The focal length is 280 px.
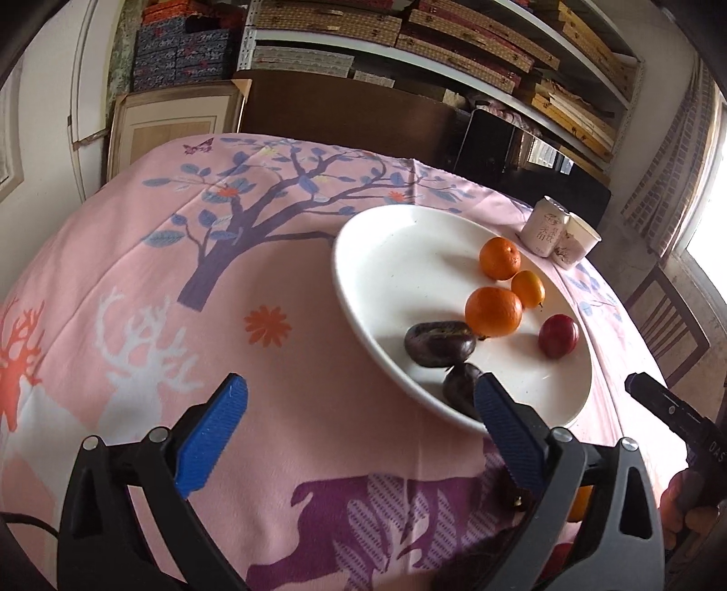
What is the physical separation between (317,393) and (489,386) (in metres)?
0.10

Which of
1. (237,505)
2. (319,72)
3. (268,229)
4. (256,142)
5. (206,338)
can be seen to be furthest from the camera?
(319,72)

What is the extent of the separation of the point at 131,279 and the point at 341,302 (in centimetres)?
16.9

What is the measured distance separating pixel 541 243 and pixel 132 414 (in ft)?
1.69

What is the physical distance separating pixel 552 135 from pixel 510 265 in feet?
4.32

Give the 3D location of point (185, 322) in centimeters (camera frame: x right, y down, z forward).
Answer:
(-11.6, 1.6, 16.0)

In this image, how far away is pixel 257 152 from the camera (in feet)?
1.24

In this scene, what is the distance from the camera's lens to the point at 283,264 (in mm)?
220

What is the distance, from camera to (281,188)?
31.2 centimetres

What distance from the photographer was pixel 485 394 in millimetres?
98

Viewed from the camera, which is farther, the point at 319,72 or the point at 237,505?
the point at 319,72

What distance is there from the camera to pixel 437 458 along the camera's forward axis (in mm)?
141

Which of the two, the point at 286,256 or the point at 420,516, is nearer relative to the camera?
the point at 420,516

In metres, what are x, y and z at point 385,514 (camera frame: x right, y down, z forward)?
(0.013, 0.111, 0.113)

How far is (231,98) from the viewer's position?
0.75 metres

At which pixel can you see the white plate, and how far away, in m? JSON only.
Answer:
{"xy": [400, 254], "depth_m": 0.257}

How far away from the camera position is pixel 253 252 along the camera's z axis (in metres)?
0.22

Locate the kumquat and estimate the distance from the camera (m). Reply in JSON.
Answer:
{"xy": [529, 289], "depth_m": 0.241}

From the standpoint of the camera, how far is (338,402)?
0.15m
